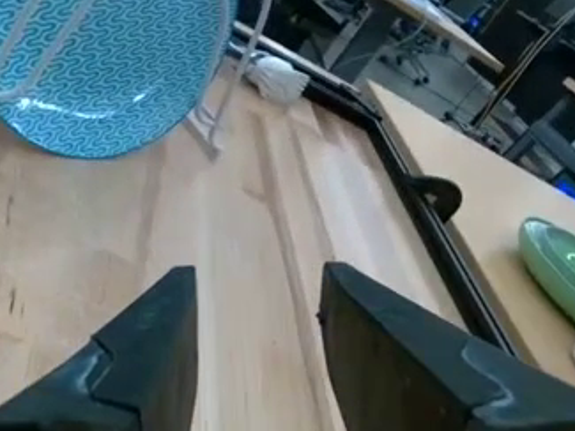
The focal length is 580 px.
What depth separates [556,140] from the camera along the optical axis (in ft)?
11.290

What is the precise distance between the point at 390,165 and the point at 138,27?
433 millimetres

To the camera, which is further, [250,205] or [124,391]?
[250,205]

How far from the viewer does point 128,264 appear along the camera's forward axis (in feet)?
1.105

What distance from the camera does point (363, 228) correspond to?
1.880ft

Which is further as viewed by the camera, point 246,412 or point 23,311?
point 246,412

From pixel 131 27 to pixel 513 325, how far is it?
1.549ft

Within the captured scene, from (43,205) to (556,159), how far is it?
11.099 feet

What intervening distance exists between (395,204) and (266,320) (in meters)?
0.339

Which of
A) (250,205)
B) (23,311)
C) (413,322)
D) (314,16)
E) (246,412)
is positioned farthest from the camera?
(314,16)

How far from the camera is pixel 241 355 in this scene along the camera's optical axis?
338mm

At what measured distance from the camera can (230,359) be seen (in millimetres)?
330

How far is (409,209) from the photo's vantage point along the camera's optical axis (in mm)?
679

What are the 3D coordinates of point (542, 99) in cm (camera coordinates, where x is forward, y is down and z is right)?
(357.8, -67.4, 145.5)

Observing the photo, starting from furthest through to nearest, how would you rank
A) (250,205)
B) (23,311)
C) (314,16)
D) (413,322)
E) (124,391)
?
(314,16)
(250,205)
(23,311)
(413,322)
(124,391)

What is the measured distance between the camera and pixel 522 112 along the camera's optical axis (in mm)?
3635

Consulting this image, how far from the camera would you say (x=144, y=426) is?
63mm

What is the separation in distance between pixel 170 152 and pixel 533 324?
1.410 feet

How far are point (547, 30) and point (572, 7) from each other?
221mm

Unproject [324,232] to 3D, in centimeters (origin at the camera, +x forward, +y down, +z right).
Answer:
(51.8, 1.5, 3.1)

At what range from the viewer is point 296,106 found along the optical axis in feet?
2.414

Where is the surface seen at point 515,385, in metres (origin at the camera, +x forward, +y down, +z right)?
(0.067, 0.018, 0.024)
